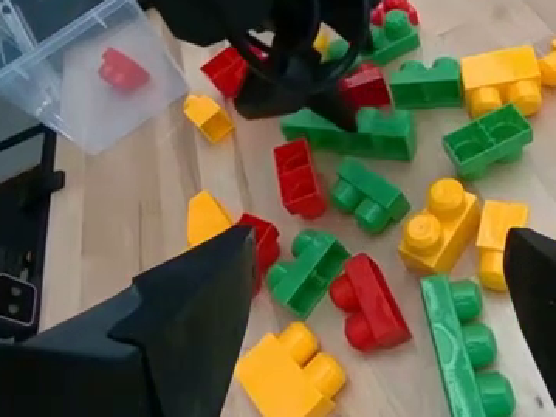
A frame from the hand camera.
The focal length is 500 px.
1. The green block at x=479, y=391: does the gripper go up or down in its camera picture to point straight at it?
From the wrist cam's viewpoint, getting the tool on the green block at x=479, y=391 means going down.
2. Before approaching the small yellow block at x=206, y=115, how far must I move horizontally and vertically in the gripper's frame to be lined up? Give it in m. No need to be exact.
To center the small yellow block at x=206, y=115 on the tool axis, the gripper moves 0.15 metres to the left and 0.09 metres down.
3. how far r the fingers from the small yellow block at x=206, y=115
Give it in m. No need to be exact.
The distance separating the small yellow block at x=206, y=115 from the fingertips is 0.43 metres.
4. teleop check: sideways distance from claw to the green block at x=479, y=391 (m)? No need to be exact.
Measured left/right from the fingertips, the green block at x=479, y=391 sits 0.07 metres to the right.
